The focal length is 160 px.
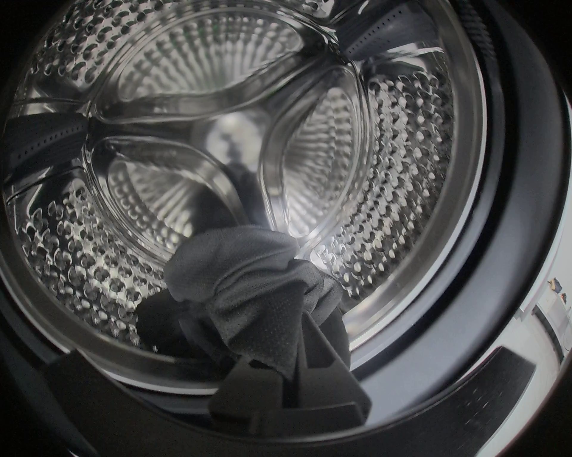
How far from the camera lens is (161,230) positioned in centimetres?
23.5

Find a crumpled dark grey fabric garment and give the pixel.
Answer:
(250,286)

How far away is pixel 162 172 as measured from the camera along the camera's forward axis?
0.19 m

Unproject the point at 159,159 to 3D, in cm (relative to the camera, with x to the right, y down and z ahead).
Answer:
(-17.8, -9.7, 16.9)

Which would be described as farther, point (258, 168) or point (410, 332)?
point (258, 168)

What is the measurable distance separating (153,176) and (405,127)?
1.292 ft

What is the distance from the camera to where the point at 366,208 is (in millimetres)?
271

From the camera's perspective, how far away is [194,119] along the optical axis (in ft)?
0.52

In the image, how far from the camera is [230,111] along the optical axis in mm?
164

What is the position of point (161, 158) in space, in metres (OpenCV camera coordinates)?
(-0.174, -0.097, 0.169)

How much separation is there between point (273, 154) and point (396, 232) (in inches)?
8.67

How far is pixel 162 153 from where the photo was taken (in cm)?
16.5

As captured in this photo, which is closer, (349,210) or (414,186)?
(414,186)

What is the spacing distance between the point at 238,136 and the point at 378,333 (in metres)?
0.26

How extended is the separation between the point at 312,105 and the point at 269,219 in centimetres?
20.4

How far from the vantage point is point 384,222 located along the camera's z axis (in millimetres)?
229

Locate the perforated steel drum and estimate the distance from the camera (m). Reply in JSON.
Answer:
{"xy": [368, 138], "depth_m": 0.250}

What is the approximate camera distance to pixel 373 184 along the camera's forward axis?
0.862ft

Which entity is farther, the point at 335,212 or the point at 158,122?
the point at 335,212
